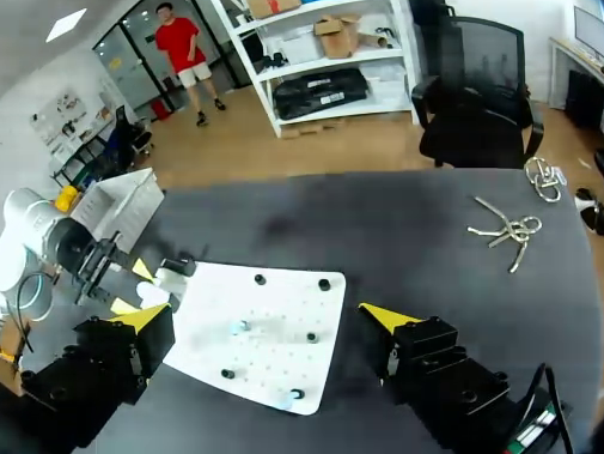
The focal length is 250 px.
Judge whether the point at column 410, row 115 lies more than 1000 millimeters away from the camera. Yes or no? yes
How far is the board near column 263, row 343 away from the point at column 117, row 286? 34.2 centimeters
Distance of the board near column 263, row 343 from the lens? 25.2 centimeters
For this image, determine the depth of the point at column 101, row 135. 303.4 centimeters
